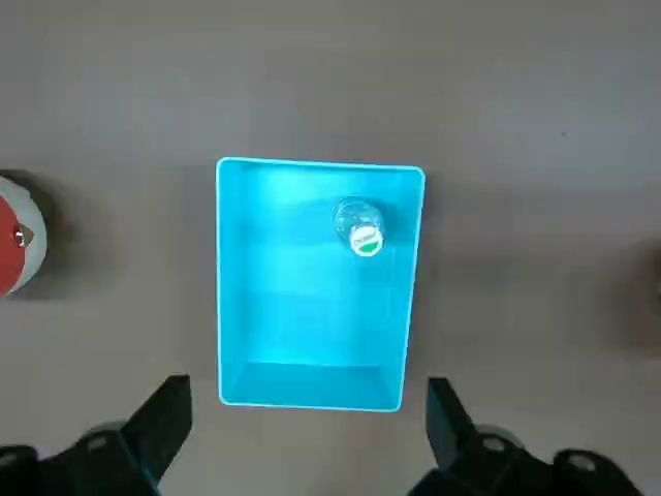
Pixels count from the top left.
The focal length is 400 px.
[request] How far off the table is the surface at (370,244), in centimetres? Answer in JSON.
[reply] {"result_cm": 17.4}
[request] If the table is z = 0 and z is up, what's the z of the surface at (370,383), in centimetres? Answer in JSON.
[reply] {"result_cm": 4.0}
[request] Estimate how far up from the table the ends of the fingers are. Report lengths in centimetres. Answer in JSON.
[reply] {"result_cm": 42.8}
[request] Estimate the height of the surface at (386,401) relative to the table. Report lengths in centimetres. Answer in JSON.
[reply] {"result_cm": 8.0}
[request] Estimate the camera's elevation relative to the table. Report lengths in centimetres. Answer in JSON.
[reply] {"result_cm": 56.9}
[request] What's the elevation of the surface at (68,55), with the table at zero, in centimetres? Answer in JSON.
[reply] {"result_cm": 0.0}
